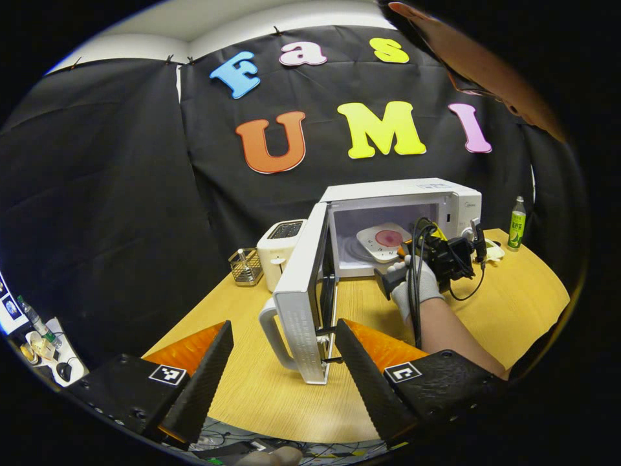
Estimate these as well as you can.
(1) checking depth order, pixel x=295, y=323 or pixel x=213, y=233 nearer the camera?
Solution: pixel x=295, y=323
(2) checking depth order, pixel x=318, y=343 or pixel x=329, y=90 nearer the camera?
Solution: pixel x=318, y=343
(3) checking depth order, pixel x=343, y=389 or pixel x=166, y=314 nearer the camera?
Solution: pixel x=343, y=389
(4) Camera distance of pixel x=225, y=191? (in inches)
Solution: about 33.0 in
(5) how far between pixel x=166, y=314 and pixel x=213, y=233
(in inches)
Solution: about 20.2 in
(6) Roughly how far is pixel x=343, y=389 from pixel x=225, y=191 in the actual scene? (in inches)
Solution: about 34.9 in
